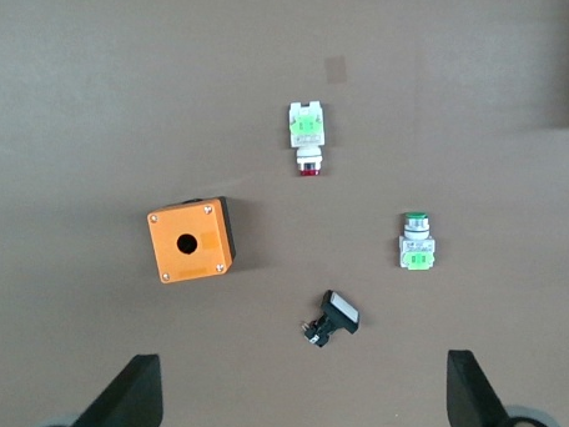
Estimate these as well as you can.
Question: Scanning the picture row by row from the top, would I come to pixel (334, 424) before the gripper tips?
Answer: no

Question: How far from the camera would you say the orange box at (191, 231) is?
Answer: 51.1 centimetres

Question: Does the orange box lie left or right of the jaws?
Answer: left

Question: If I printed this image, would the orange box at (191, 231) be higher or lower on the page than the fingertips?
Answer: higher

